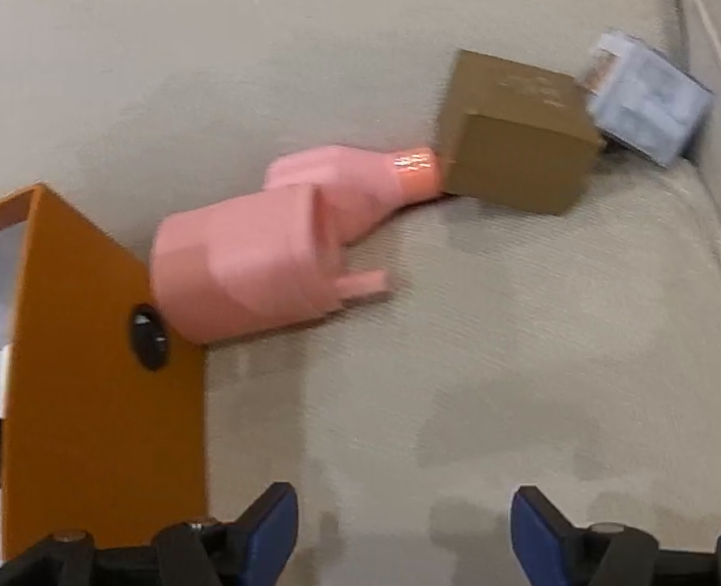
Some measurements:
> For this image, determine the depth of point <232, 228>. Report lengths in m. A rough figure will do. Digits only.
0.27
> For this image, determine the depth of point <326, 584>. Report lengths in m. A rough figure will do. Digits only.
0.23
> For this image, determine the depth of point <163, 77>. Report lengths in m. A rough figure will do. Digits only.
0.33
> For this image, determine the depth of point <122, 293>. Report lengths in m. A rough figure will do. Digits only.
0.23
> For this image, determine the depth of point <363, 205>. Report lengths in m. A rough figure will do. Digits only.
0.30
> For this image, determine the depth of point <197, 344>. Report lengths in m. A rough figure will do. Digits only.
0.29
